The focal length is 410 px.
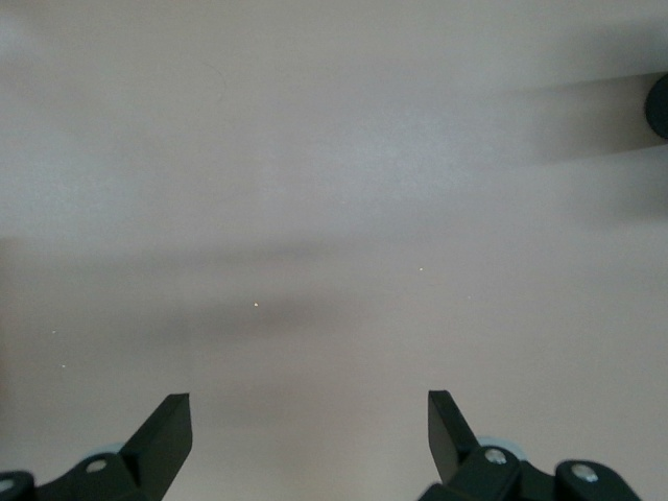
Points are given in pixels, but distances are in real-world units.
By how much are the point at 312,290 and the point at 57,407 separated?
0.442 m

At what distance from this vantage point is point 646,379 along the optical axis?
0.594 m

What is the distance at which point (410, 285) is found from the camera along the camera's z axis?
581 millimetres

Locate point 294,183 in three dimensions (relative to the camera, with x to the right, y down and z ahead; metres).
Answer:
(-0.058, -0.096, 0.564)

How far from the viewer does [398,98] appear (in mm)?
545

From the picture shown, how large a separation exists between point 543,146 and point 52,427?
2.770 feet

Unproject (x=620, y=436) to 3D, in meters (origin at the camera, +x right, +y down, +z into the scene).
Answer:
(0.432, 0.281, 0.609)

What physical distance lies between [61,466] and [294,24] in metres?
0.757

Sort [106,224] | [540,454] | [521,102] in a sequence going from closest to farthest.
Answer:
[521,102], [106,224], [540,454]

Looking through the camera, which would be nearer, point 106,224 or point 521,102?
point 521,102

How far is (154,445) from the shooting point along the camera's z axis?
11.9 cm

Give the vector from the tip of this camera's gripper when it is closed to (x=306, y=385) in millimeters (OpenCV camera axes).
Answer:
(-35, 142, 444)

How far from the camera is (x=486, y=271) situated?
0.576 metres

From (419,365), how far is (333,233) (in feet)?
0.770

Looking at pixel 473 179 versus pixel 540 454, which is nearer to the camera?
pixel 473 179

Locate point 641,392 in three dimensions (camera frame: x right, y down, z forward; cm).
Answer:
(45.5, 21.0, 59.7)

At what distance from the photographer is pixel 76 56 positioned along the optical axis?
21.49 inches

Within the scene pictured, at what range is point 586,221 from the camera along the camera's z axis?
0.561 m

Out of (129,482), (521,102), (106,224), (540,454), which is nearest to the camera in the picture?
(129,482)

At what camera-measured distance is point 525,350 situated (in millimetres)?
592

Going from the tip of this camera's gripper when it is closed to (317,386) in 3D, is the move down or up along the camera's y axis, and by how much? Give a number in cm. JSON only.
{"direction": "down", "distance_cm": 14.3}

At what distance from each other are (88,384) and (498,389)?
0.625m

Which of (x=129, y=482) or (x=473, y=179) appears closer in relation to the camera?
(x=129, y=482)

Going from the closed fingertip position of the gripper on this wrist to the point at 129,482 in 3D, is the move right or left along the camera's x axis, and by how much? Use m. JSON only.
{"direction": "left", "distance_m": 0.040}

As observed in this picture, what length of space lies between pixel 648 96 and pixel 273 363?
632mm

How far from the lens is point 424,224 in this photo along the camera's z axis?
568mm

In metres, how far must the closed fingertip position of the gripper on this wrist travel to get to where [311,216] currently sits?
0.422
